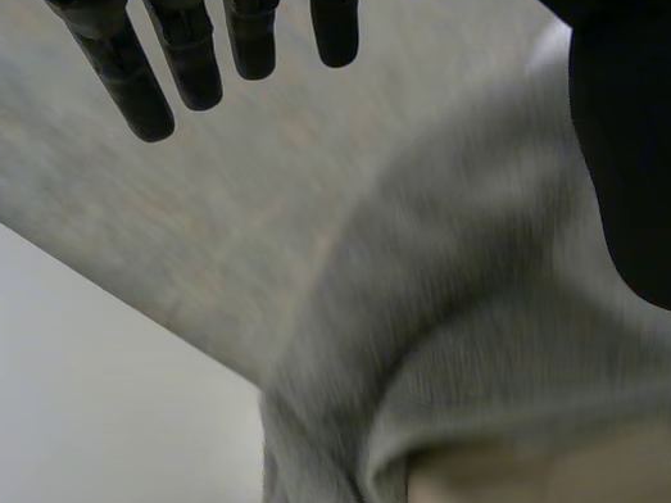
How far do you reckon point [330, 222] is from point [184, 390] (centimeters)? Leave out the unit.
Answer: 22.9
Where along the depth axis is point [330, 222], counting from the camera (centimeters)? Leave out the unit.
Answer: 56.0
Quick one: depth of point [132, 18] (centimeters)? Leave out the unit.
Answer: 48.1
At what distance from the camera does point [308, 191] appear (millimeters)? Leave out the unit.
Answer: 549
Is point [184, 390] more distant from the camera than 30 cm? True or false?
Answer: true
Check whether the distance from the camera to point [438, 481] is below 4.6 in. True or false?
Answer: false
